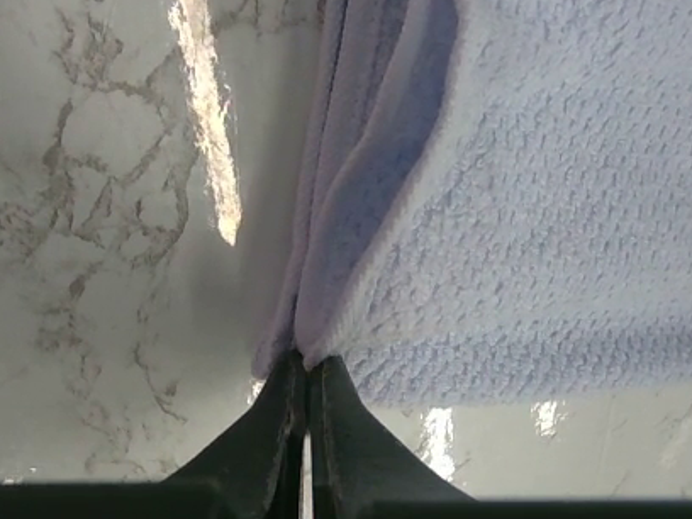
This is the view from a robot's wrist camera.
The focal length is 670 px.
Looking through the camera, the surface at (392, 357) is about 6.3 in away.
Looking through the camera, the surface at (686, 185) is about 7.3 in away.
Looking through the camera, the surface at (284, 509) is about 2.6 in away.
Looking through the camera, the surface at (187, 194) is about 5.0 in away.
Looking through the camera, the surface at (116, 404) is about 5.5 in away.
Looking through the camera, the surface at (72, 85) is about 4.3 in away.
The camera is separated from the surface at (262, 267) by 5.6 in.
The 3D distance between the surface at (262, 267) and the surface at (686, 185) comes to 4.8 in.
